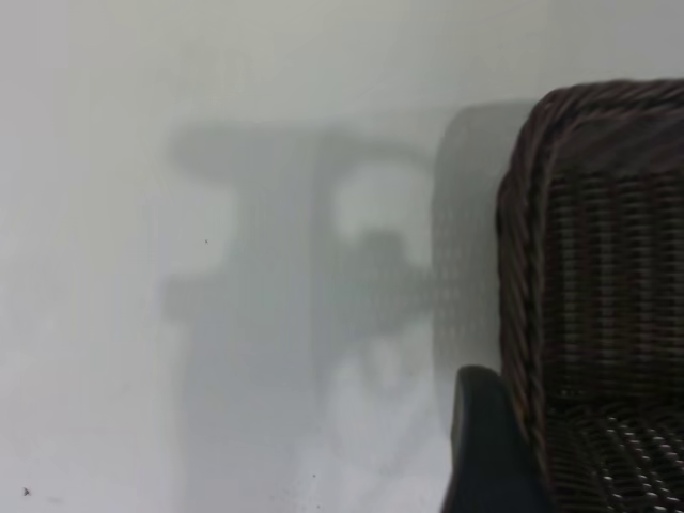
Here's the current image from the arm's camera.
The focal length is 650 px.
(1) Estimate the camera's range to the surface at (363,326).
Solution: Around 37.3 centimetres.
(2) depth from camera for the surface at (623,253)
Solution: Around 36.7 centimetres.
(3) Please tell me the depth of the surface at (376,22) as seen from the camera.
Solution: Around 36.2 centimetres.
(4) What's the depth of the surface at (164,237) in this frame?
Solution: Around 35.6 centimetres.
(5) What's the range from the camera to the surface at (44,353)?
Solution: Around 35.2 centimetres.
